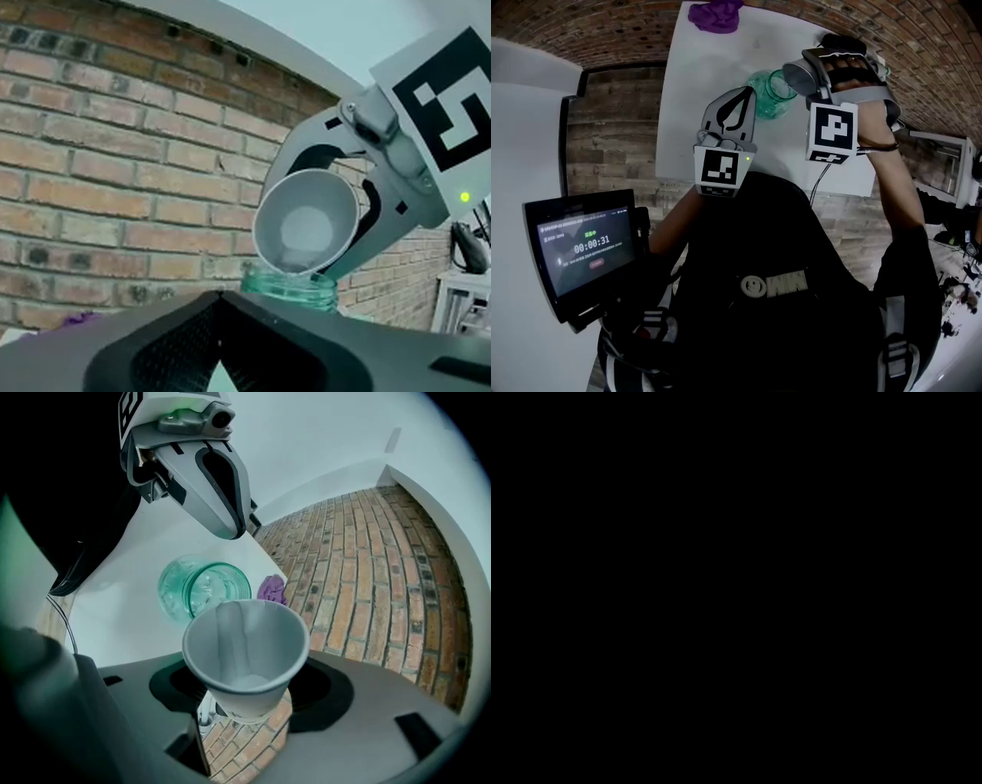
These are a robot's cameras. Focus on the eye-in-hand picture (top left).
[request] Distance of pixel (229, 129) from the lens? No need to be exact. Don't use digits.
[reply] twenty-one inches
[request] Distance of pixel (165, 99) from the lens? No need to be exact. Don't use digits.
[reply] eighteen inches
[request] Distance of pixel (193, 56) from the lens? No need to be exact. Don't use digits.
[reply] nineteen inches
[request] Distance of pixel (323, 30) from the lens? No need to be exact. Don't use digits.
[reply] twenty-one inches
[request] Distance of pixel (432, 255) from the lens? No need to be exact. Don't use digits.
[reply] fifty-one inches
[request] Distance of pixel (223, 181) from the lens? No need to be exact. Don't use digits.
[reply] twenty-one inches
